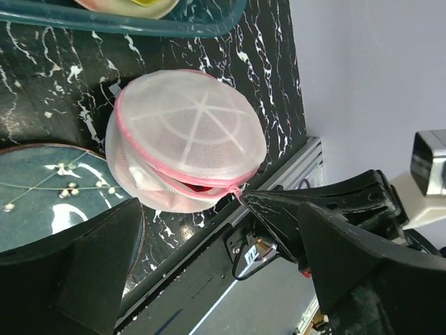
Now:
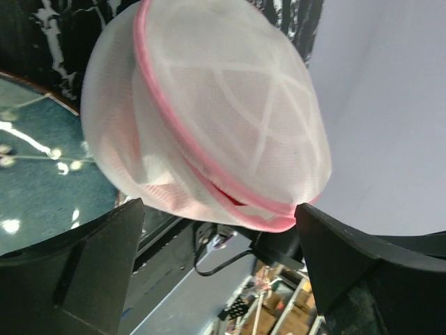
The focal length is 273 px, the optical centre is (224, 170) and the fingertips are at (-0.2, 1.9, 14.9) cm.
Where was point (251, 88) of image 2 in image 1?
[182, 119]
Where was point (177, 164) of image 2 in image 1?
[149, 169]
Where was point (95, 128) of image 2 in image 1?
[113, 163]
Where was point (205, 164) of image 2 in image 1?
[153, 163]
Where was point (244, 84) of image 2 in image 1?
[178, 118]
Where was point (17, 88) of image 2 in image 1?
[73, 151]
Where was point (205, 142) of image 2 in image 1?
[151, 151]
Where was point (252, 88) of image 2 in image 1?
[183, 118]
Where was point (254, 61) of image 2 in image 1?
[186, 104]
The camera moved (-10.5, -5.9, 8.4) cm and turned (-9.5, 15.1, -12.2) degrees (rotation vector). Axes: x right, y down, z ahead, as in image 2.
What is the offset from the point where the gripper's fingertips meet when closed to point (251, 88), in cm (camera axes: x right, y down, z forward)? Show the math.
Same point in image 1: (182, 119)
Lens distortion: small
With the camera's turn undone = (182, 119) rotated by (9.5, -15.1, 12.2) degrees = (118, 47)
Shift in x = 118 - 251 = -133 px
Pixels from centre = 118 - 224 = -106 px
Depth = (focal length · move right - pixels from centre · move ahead) / shift = (273 · (-10.5) - (-106) · 8.4) / (-133) = (-2866.5 - (-890.4)) / (-133) = -1976.1 / (-133) = 14.9 cm
Right of the camera = (x - centre x) · depth / focal length = (251 - 224) · 14.9 / 273 = 1.5 cm
Down from the camera = (y - centre y) · depth / focal length = (88 - 170) · 14.9 / 273 = -4.5 cm
From the fingertips = (right, down, depth) - fingertips = (1.5, -4.5, 14.9) - (-0.2, 1.9, 14.9) = (1.7, -6.4, 0.0) cm
If I closed now, would that point be between the fingertips? no
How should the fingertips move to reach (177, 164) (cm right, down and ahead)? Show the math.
Same point in image 1: (149, 169)
Lens distortion: small
With the camera's turn undone = (149, 169) rotated by (9.5, -15.1, 12.2) degrees = (69, 94)
Shift in x = 69 - 177 = -108 px
Pixels from centre = 69 - 224 = -155 px
Depth = (focal length · move right - pixels from centre · move ahead) / shift = (273 · (-10.5) - (-155) · 8.4) / (-108) = (-2866.5 - (-1302)) / (-108) = -1564.5 / (-108) = 14.5 cm
Right of the camera = (x - centre x) · depth / focal length = (177 - 224) · 14.5 / 273 = -2.5 cm
Down from the camera = (y - centre y) · depth / focal length = (164 - 170) · 14.5 / 273 = -0.3 cm
From the fingertips = (right, down, depth) - fingertips = (-2.5, -0.3, 14.5) - (-0.2, 1.9, 14.9) = (-2.3, -2.2, -0.4) cm
If I closed now, would that point be between the fingertips? maybe
